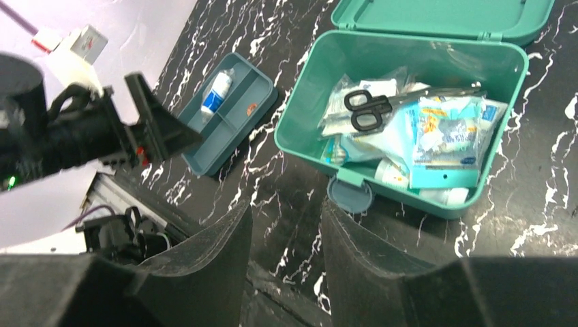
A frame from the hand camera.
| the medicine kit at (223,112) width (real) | 22.0 centimetres |
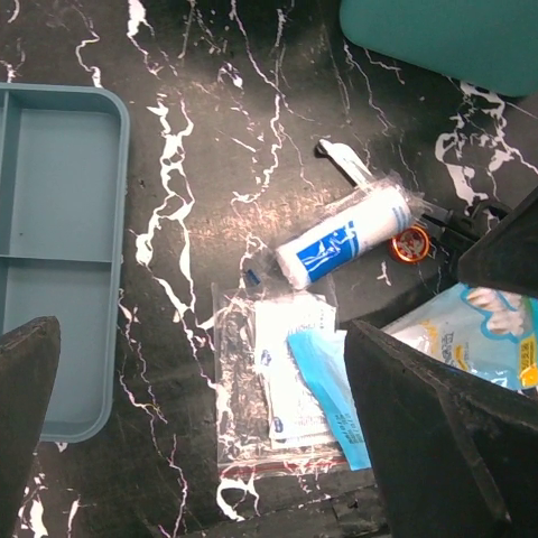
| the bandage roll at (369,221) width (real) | 2.9 centimetres |
